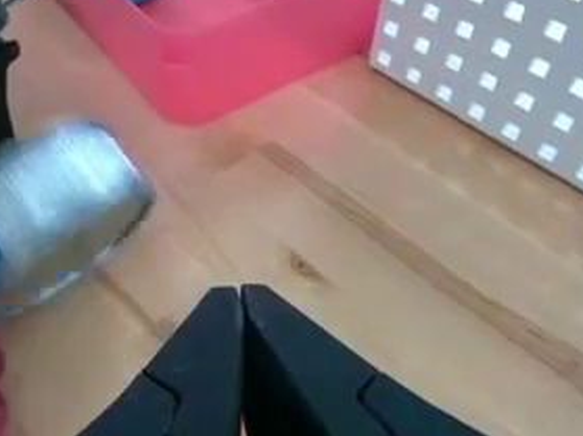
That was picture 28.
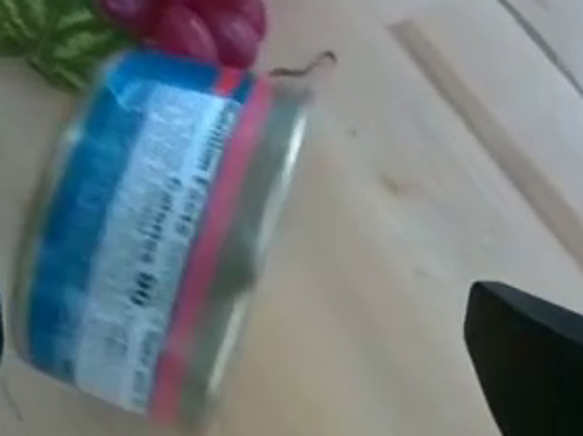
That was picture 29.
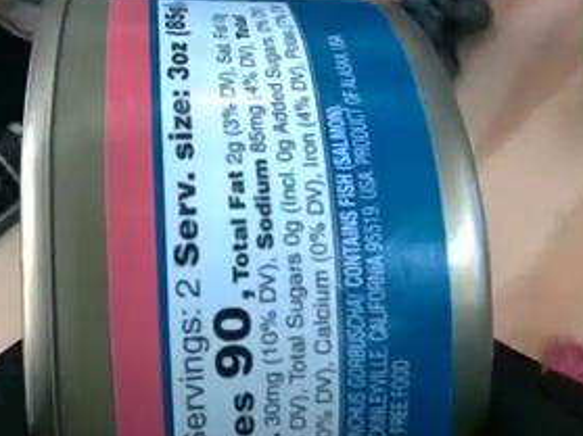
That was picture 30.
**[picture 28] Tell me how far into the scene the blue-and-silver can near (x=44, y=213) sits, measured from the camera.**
About 0.216 m

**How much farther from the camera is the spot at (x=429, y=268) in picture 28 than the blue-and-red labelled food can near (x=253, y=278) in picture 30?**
0.252 m

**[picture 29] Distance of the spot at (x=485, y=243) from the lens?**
About 0.225 m

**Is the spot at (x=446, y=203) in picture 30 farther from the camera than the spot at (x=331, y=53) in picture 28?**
No

